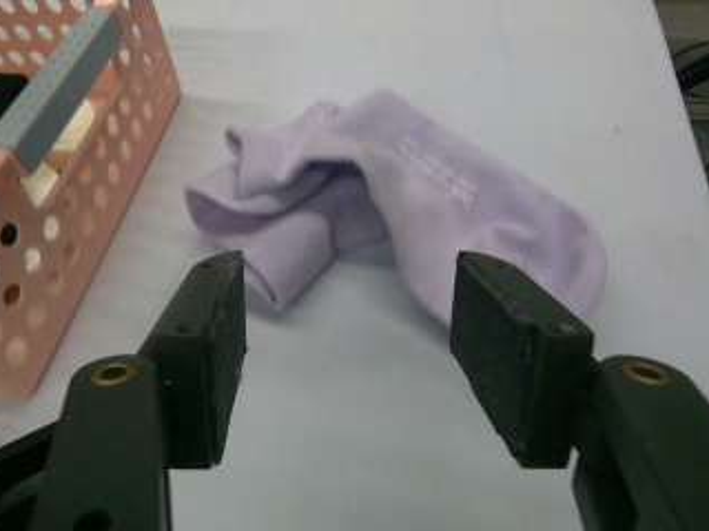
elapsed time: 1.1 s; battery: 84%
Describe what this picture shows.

A lavender sock lies on a white surface in front of two black gripper fingers, with part of a pink perforated basket on the left.

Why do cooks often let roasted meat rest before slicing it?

Resting helps the meat keep more of its juices when it is cut.

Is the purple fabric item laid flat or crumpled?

It is partly crumpled, with one end bunched and folded over.

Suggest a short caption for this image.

A robot gripper approaches a lavender sock beside a pink basket.

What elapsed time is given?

The elapsed time is 1.1 s.

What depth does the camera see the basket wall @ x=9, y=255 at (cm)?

15.5

